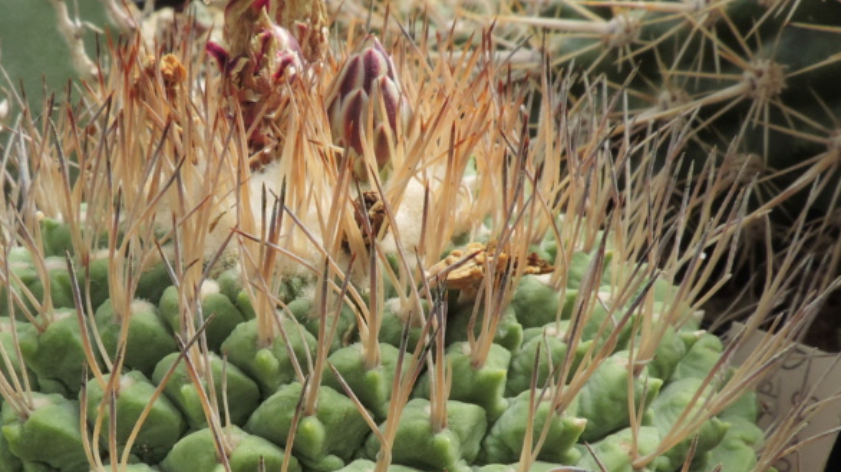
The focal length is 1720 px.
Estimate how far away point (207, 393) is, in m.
0.220
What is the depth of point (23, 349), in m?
0.232
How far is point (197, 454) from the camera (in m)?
0.218
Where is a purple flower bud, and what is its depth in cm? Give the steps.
Location: (368, 102)
Opposite edges: (370, 39), (378, 165)
Size in pixels = sqrt((378 - 370)**2 + (165 - 39)**2) = 126 px
Physical size ~ 1.7 cm
Distance = focal length * physical size / size in pixels = 1720 * 1.7 / 126 = 23.2 cm
